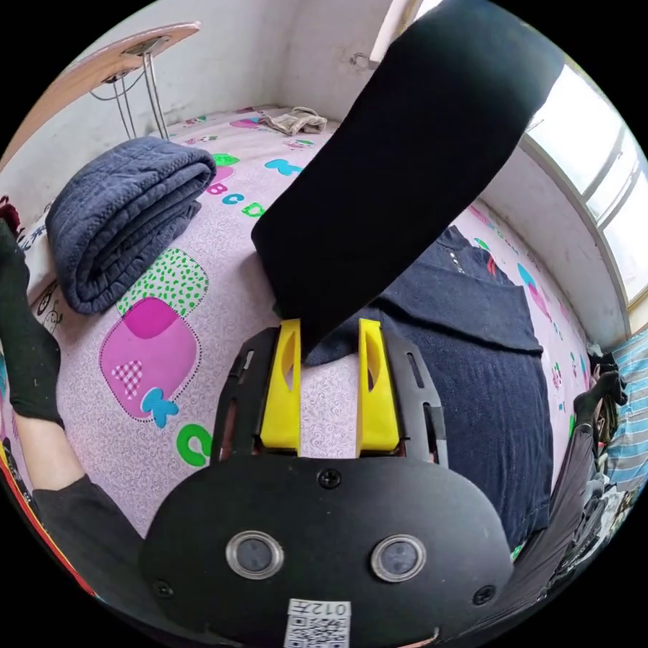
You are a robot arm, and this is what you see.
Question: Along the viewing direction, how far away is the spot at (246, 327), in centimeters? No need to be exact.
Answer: 23 cm

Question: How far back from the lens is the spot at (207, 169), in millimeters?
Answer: 223 mm

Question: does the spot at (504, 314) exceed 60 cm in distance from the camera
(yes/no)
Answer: no

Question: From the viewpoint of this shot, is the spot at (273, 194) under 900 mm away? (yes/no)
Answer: yes

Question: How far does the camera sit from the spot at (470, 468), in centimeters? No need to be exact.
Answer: 20 cm

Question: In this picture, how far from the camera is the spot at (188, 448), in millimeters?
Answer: 160 mm

